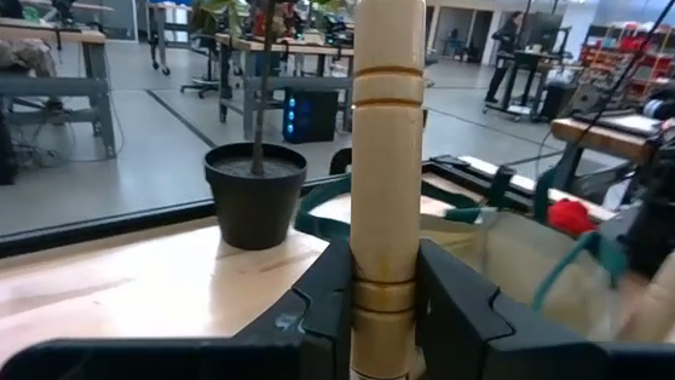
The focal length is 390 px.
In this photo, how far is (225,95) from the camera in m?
3.940

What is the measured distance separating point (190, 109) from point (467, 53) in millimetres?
3658

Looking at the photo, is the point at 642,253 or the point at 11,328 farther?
the point at 642,253

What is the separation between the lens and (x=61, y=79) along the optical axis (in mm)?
2460

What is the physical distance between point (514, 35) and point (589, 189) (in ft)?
12.705

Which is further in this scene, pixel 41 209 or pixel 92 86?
pixel 92 86

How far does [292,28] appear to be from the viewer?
356.8 cm

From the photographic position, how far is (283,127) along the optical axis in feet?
12.129

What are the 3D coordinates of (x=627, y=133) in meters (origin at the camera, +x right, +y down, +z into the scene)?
(1.172, -0.227, 1.552)

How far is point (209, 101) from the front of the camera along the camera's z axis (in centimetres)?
459.5

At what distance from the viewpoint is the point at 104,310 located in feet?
1.157

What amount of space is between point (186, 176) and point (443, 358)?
2893 millimetres

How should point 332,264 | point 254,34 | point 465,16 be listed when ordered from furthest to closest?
point 465,16
point 254,34
point 332,264

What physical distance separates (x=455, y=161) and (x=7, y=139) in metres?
2.590

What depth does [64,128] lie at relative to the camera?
282.7 centimetres

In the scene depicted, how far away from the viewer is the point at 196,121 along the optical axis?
384.8 cm

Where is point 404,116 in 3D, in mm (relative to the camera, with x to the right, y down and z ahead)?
(16, -17, 92)
